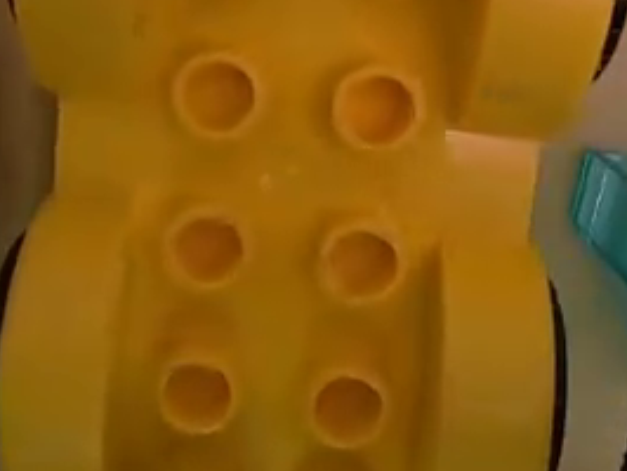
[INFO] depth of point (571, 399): 129 mm
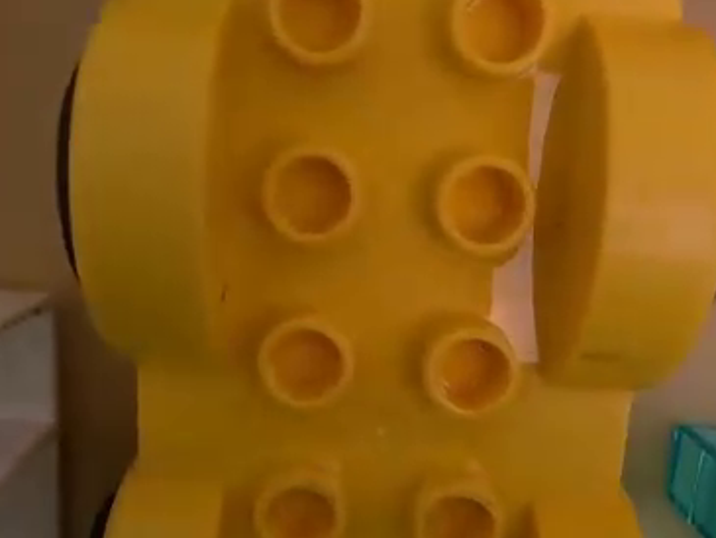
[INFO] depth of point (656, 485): 101 mm
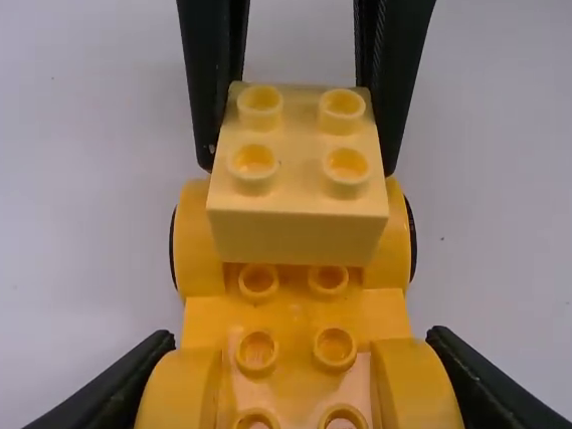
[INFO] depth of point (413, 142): 150 mm
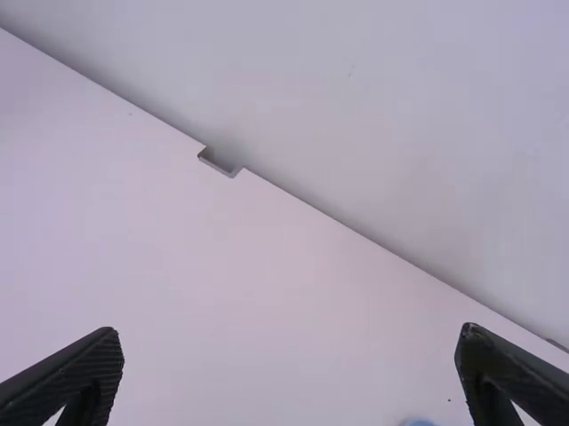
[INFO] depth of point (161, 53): 486 mm
